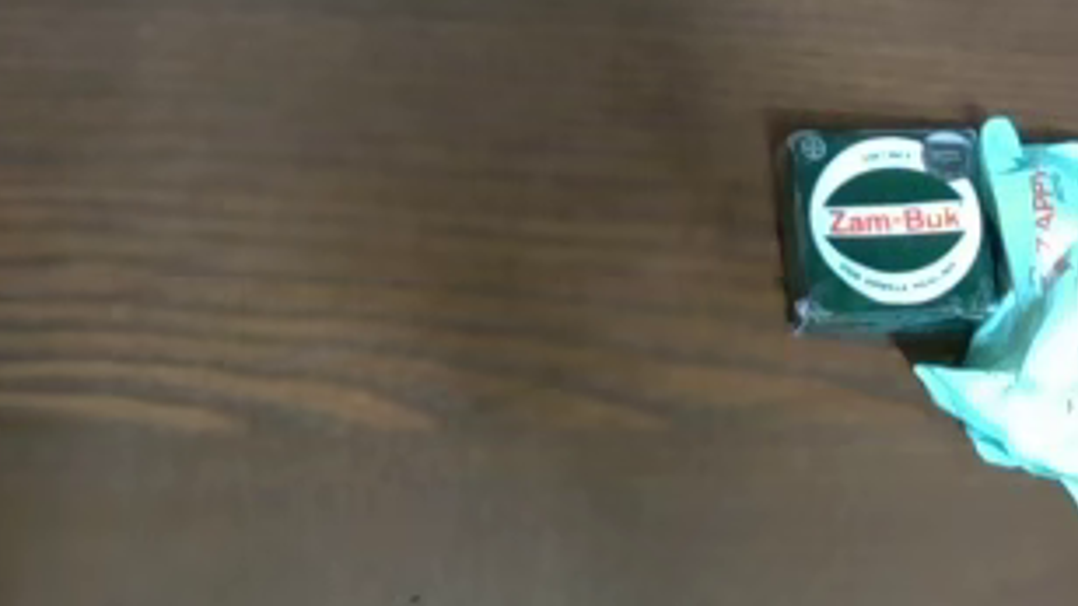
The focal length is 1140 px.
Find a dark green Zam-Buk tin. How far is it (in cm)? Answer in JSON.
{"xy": [894, 260], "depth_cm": 36.0}
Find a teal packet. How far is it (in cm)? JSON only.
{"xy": [1034, 394], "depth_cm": 34.7}
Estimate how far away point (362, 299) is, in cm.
36.7
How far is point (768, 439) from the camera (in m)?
0.37
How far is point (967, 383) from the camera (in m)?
0.35
